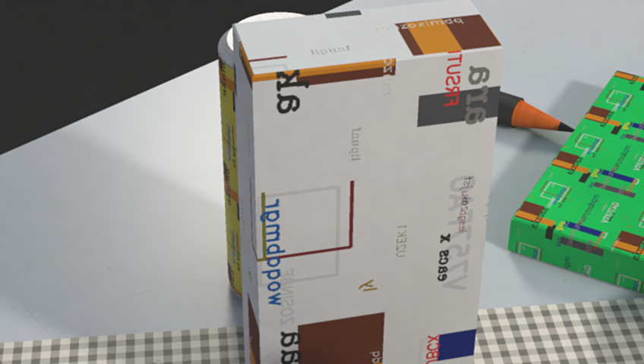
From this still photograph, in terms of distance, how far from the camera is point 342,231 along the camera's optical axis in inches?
19.76

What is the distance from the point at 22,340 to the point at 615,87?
35.7 cm

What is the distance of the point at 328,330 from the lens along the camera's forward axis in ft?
1.737

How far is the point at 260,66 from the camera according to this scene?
45.8 centimetres

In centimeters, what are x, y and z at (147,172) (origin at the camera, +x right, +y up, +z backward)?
(-9.4, 0.5, -71.1)

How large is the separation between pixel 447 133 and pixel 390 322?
0.299 feet

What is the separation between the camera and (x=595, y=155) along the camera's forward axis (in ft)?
2.261

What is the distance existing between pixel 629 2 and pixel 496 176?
228 millimetres

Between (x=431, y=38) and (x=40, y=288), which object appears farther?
(x=40, y=288)

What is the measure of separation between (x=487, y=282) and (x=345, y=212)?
0.532 ft

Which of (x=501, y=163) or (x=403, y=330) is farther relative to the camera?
(x=501, y=163)

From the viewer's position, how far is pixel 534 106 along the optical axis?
0.768 m

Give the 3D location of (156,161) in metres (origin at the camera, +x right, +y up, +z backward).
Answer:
(-0.090, 0.011, -0.719)

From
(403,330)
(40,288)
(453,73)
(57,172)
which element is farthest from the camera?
(57,172)

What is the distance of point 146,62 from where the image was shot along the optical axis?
6.662 ft

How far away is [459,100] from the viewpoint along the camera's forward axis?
0.479m

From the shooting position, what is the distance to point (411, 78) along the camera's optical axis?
0.469 m

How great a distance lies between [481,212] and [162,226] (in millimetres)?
215

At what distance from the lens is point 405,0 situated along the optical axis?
2.868 feet

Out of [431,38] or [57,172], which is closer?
[431,38]

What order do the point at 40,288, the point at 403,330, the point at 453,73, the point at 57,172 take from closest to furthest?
the point at 453,73
the point at 403,330
the point at 40,288
the point at 57,172

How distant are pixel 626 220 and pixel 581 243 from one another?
29 millimetres

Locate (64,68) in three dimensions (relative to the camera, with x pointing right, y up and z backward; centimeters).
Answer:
(-39.4, 17.3, -201.4)
